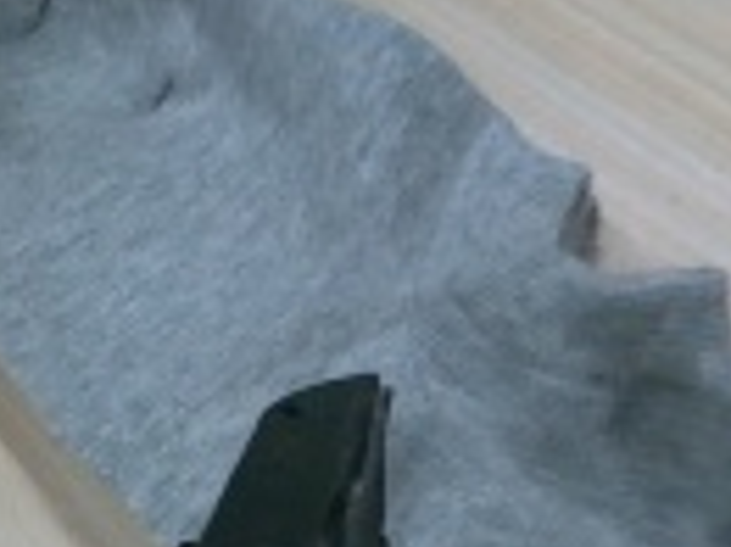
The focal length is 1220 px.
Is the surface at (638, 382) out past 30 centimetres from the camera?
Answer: no
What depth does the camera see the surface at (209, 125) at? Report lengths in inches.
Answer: 8.0 inches
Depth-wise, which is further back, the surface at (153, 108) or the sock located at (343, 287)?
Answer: the surface at (153, 108)
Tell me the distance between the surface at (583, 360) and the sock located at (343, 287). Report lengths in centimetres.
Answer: 4.5 centimetres
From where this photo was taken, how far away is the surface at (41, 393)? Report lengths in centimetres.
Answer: 18.1 centimetres
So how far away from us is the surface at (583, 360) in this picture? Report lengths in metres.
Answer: 0.144 metres
